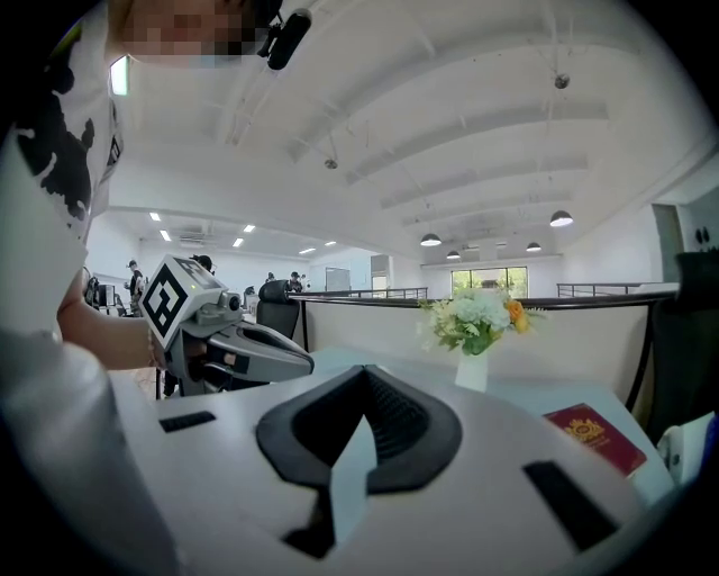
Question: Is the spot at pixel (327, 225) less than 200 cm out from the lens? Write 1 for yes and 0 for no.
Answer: 0

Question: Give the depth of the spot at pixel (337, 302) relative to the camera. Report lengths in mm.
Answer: Approx. 987 mm

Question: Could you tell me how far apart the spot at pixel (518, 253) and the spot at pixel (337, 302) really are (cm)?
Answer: Approx. 621.9 cm

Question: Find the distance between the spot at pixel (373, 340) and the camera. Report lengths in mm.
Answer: Approx. 821 mm

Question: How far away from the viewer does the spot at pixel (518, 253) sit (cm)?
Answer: Approx. 434.9 cm

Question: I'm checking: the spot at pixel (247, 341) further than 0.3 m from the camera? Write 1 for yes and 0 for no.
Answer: 0

